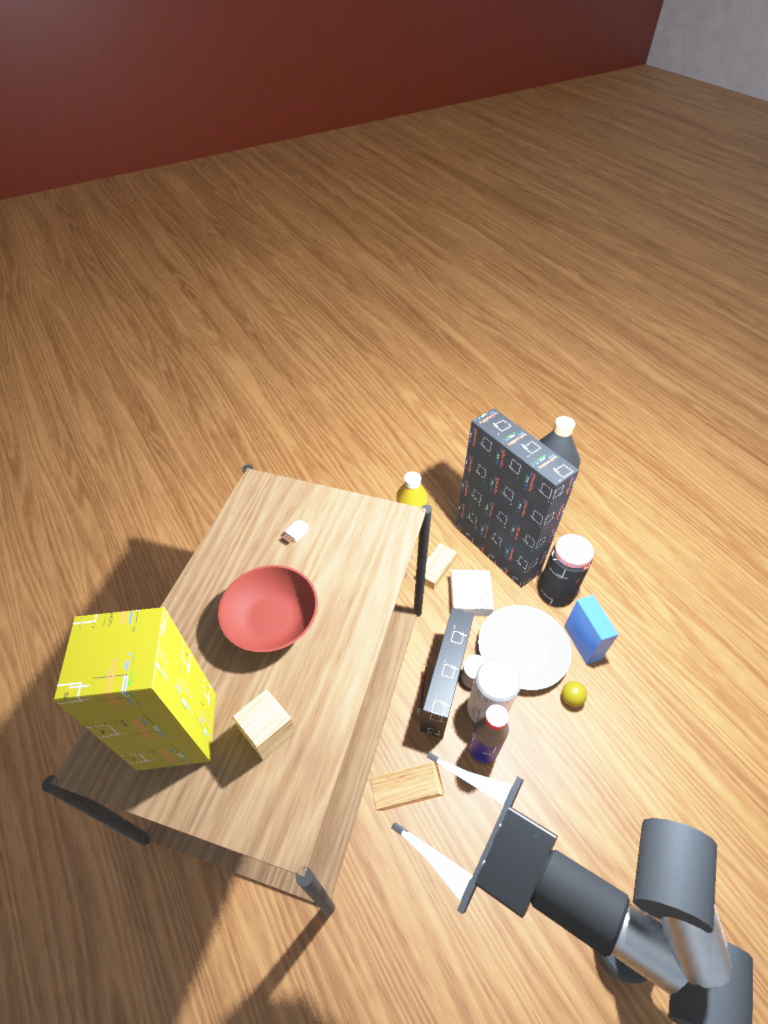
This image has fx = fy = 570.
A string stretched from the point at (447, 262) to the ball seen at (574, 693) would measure 1.467 meters.
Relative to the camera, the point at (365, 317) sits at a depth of 1.669 meters.
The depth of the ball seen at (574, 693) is 0.915 meters.
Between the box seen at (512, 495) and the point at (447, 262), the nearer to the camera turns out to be the box seen at (512, 495).
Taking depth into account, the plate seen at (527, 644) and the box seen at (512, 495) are 0.267 meters apart.
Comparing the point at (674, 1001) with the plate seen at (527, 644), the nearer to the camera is the point at (674, 1001).
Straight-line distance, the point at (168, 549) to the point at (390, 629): 0.478 meters.
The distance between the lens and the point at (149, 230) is 2.024 meters.
